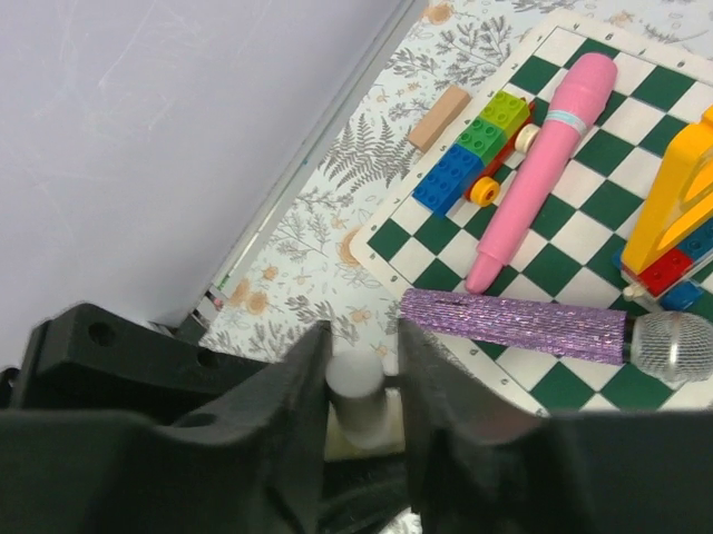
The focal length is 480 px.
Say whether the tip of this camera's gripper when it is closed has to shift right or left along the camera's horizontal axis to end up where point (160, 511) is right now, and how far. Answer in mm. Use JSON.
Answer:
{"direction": "left", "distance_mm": 17}

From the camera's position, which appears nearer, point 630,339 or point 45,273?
point 630,339

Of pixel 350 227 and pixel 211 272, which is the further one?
pixel 211 272

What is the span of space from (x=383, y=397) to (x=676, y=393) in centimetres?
31.8

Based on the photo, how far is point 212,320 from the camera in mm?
616

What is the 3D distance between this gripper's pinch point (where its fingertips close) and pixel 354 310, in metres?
0.352

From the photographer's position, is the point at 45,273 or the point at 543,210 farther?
the point at 45,273

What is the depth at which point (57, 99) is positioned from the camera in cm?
45.6

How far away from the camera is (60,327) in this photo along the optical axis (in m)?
0.130

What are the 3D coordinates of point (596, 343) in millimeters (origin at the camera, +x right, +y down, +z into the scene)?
(173, 55, 342)

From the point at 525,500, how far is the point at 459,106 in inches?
20.07

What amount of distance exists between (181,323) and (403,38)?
0.472m

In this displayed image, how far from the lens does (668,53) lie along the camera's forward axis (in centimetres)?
42.4

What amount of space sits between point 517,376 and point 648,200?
0.183 metres

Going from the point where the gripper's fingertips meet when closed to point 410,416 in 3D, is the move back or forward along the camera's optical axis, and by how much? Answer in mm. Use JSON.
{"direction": "back", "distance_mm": 47}

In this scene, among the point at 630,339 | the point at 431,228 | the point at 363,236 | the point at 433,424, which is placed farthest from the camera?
the point at 363,236

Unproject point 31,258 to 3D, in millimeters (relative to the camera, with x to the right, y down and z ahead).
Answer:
(-343, -9, 511)

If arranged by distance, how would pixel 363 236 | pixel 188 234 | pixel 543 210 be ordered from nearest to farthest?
pixel 543 210, pixel 363 236, pixel 188 234

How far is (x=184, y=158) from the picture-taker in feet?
1.881

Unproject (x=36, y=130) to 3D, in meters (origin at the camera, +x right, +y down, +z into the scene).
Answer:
(-0.302, -0.129, 0.457)

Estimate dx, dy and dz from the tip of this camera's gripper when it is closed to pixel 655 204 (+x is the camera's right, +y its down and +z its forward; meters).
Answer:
(0.171, -0.056, 0.125)

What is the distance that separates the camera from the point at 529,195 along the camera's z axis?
41.6 centimetres

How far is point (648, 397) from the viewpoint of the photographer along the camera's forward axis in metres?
0.350

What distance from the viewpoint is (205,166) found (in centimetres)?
59.7

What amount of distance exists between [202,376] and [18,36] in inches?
16.88

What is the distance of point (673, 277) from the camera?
1.071 feet

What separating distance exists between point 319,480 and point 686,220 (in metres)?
0.316
